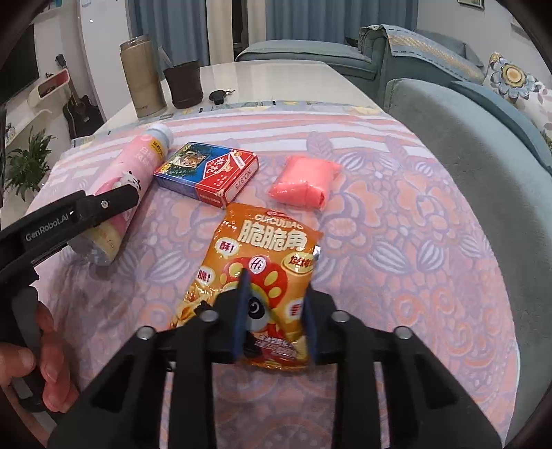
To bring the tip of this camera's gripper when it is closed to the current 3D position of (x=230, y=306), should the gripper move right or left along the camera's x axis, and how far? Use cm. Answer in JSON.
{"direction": "left", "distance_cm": 2.0}

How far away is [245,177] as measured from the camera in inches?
7.12

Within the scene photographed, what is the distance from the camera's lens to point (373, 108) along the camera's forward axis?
0.314m

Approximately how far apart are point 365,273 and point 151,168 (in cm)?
20.4

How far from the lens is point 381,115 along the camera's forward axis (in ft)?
0.957

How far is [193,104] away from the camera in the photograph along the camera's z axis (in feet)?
1.156

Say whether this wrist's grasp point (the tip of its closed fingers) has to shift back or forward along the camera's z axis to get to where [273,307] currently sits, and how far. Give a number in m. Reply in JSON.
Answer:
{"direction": "back", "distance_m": 0.033}

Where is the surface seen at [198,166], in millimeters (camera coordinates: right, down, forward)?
(-70, -53, 179)

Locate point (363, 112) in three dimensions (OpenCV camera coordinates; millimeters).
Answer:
(145, -187, 294)

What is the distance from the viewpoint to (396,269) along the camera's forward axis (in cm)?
12.8

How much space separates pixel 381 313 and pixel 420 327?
0.032 m

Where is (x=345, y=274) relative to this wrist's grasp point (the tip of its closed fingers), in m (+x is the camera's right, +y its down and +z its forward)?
(0.044, -0.005, 0.001)

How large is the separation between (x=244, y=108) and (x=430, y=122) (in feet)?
2.066

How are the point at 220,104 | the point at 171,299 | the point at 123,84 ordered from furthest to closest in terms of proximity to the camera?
the point at 123,84, the point at 220,104, the point at 171,299

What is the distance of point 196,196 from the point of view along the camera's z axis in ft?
0.567

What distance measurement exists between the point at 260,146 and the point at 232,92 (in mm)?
270

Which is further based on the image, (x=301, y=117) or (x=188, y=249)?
(x=301, y=117)

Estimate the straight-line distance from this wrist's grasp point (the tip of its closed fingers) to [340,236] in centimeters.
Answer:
5.7

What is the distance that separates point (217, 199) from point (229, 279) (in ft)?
0.253

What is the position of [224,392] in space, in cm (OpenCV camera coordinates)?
(-2.8, 9.1, 8.7)

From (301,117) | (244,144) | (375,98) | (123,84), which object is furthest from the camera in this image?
(123,84)

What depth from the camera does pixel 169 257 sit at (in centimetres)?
14.2

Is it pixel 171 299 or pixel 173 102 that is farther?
pixel 173 102

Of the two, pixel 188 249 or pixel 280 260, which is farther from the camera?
pixel 188 249

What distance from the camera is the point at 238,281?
10.1cm

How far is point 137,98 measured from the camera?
304mm

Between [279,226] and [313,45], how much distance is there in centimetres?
137.9
